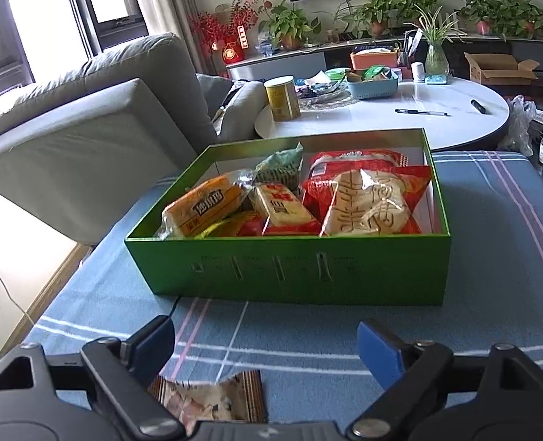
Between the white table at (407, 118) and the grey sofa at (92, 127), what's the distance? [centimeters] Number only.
72.4
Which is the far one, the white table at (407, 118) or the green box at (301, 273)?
white table
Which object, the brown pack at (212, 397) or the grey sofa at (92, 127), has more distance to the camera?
grey sofa
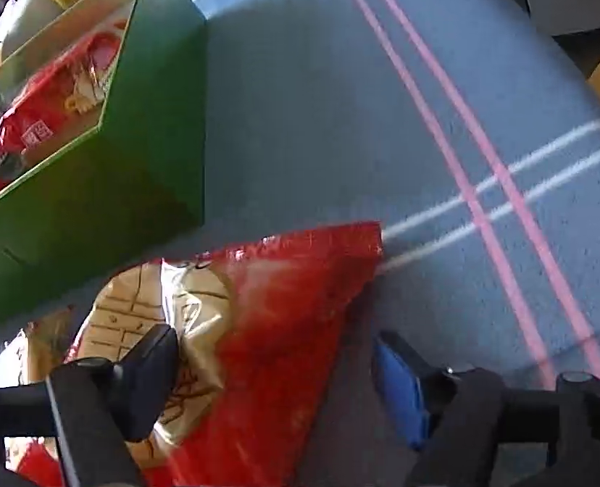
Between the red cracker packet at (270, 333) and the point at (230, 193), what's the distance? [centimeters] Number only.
12.0
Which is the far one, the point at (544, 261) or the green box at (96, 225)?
green box at (96, 225)
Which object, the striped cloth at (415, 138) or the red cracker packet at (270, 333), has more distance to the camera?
striped cloth
